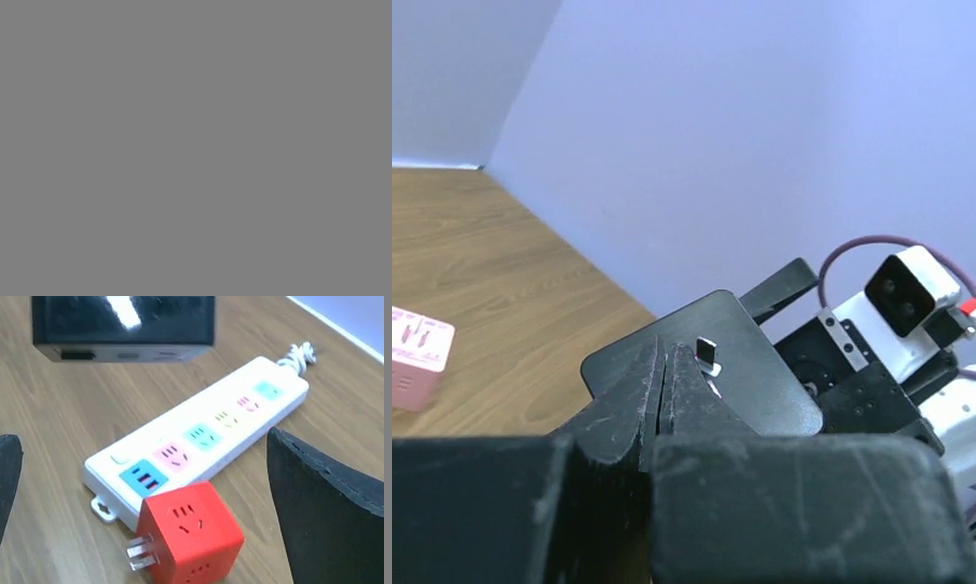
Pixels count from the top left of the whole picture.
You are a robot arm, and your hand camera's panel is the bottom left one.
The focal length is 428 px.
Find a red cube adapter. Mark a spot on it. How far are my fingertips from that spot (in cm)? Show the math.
Where the fingertips would meet: at (142, 441), depth ≈ 14.9 cm
Red cube adapter: at (188, 546), depth ≈ 29.7 cm
Forward = object depth - fingertip depth = 29.7 - 14.9 = 14.8 cm
Right of the fingertips ≈ 2.7 cm
Down from the fingertips ≈ 9.3 cm
Total distance = √(forward² + right² + down²) = √(14.8² + 2.7² + 9.3²) = 17.7 cm
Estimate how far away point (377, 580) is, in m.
0.07
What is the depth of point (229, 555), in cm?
31.7
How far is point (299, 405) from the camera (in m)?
0.55
